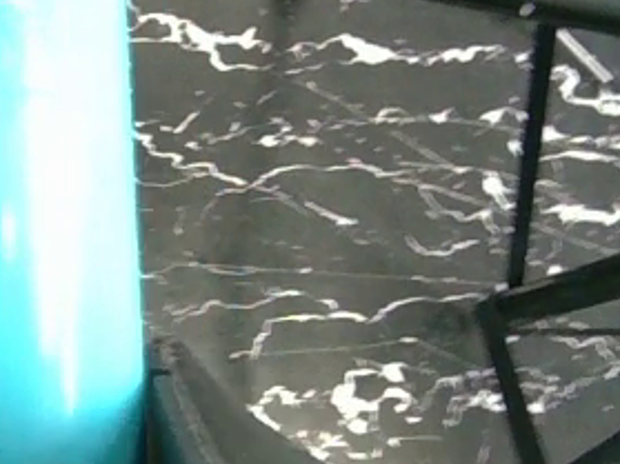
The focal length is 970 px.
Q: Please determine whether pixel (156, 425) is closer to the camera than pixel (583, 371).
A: yes
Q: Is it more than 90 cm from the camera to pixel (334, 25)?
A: no
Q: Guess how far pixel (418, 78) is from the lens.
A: 55.9 cm
